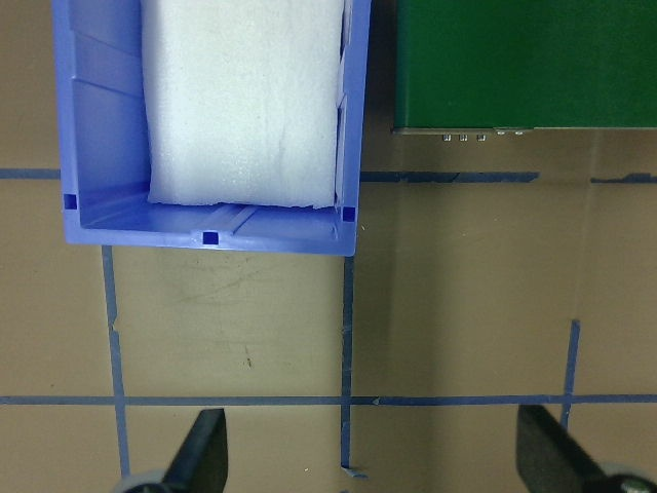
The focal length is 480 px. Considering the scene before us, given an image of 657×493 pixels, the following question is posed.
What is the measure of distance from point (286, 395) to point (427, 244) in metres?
0.218

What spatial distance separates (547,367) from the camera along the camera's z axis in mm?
509

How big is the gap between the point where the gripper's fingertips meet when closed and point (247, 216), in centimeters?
26.7

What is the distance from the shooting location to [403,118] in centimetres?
38.0

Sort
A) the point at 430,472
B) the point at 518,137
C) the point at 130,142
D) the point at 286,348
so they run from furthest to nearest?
the point at 430,472 → the point at 286,348 → the point at 518,137 → the point at 130,142

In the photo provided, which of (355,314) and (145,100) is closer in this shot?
(145,100)

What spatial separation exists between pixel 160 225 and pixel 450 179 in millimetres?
270

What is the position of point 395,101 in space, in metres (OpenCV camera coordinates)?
(0.052, -0.119, 0.385)

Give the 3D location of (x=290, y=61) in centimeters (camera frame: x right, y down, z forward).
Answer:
(-3.5, -15.9, 40.4)

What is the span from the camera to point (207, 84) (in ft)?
1.333

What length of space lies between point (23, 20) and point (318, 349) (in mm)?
414

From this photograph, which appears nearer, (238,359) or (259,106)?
(259,106)

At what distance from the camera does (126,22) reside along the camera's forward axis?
0.377 meters

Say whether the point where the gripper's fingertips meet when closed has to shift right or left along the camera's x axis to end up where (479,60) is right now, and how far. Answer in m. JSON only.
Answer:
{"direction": "right", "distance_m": 0.104}

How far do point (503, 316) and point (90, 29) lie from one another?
44.3 cm

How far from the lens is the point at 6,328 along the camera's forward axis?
48.5 centimetres

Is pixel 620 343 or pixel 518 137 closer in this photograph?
pixel 518 137

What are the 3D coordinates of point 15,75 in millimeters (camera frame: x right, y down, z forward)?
(-289, -159, 434)

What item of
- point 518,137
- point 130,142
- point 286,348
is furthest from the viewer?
point 286,348

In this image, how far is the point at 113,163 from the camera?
37.0 centimetres

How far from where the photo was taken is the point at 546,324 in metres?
0.498

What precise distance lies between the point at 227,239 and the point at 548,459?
251mm

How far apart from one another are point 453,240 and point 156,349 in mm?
324

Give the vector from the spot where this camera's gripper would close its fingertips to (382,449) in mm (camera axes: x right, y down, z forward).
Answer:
(44, 164, 364)

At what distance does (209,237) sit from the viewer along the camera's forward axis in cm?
33.1

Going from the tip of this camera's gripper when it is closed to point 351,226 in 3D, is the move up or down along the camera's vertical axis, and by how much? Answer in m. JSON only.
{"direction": "up", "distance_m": 0.073}

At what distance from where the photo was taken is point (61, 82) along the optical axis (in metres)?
0.309
